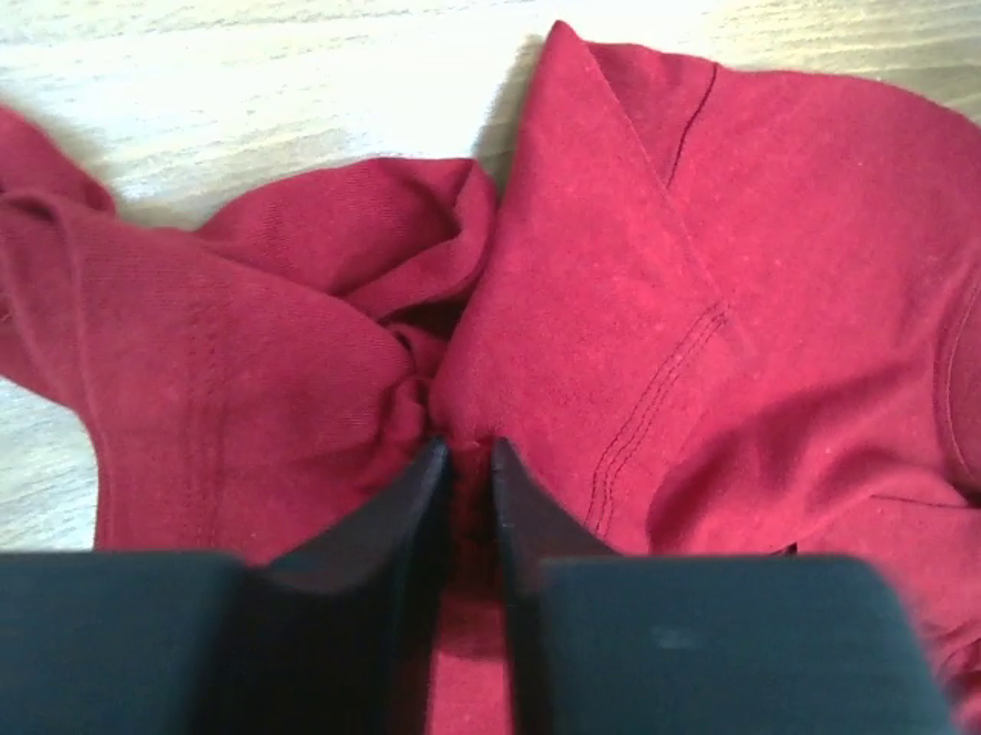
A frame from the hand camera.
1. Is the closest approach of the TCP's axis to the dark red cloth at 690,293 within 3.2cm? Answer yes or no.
No.
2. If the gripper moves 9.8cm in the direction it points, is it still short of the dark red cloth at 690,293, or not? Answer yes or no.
No.
